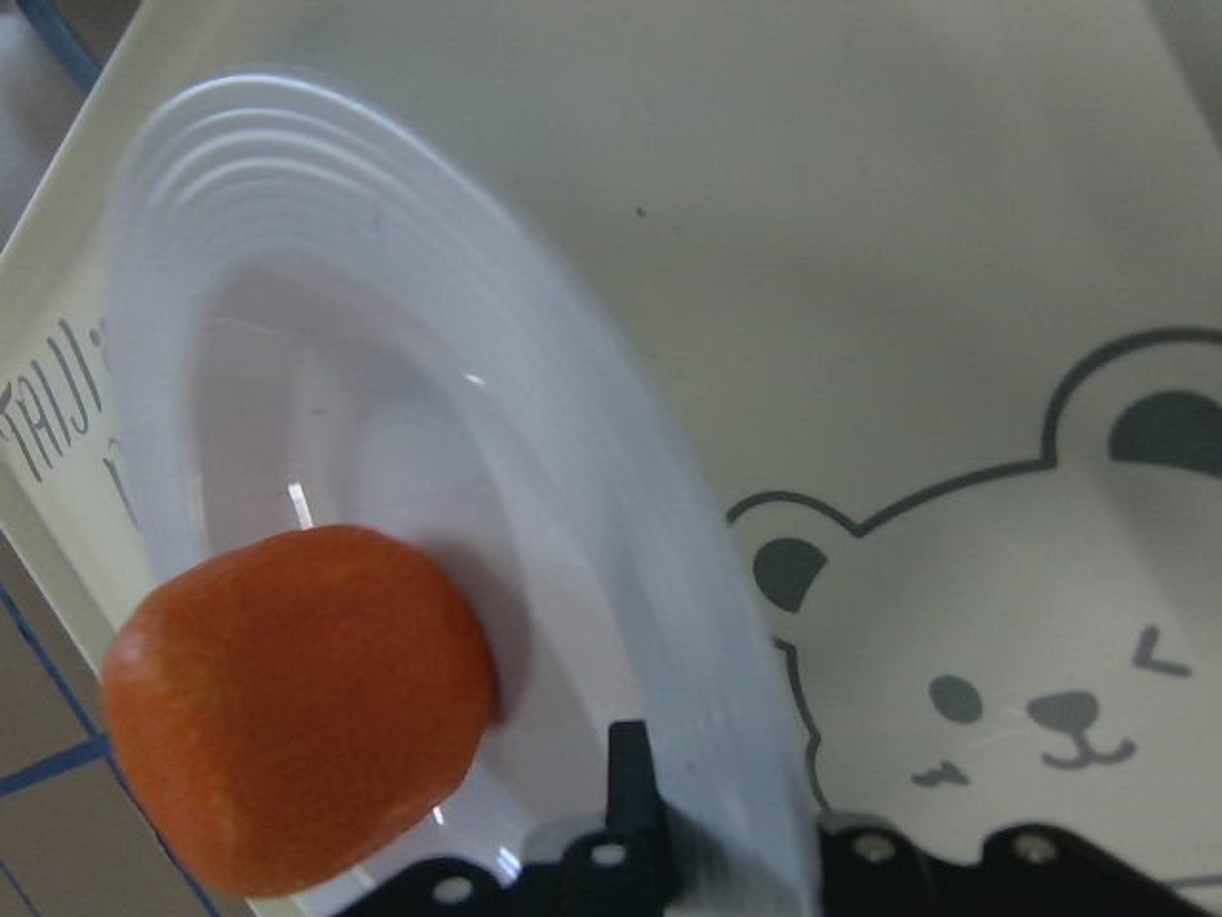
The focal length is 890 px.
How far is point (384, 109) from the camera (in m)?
0.182
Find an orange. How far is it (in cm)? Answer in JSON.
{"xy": [298, 692], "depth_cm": 16.3}
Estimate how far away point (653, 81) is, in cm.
15.2
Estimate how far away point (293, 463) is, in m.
0.212
